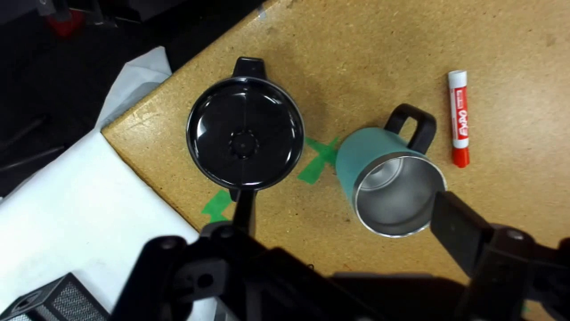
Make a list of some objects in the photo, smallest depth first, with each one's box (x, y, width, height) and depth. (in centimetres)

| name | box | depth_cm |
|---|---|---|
| black pot with lid | [186, 57, 119, 177] | 32.3 |
| red dry-erase marker | [448, 70, 21, 98] | 37.6 |
| teal metal mug | [336, 104, 110, 133] | 40.2 |
| green tape | [297, 137, 41, 48] | 43.3 |
| white cloth | [0, 47, 198, 265] | 44.4 |
| green tape | [201, 190, 31, 33] | 44.7 |

